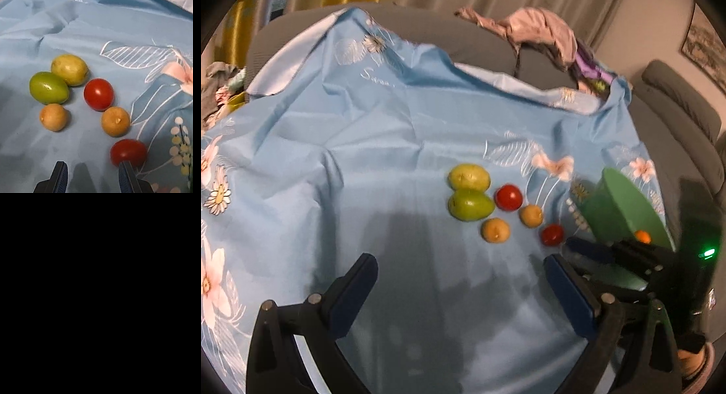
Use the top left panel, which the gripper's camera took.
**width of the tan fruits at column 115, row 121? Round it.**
3 cm

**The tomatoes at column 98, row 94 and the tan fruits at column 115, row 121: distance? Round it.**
3 cm

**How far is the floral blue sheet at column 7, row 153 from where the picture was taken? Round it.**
15 cm

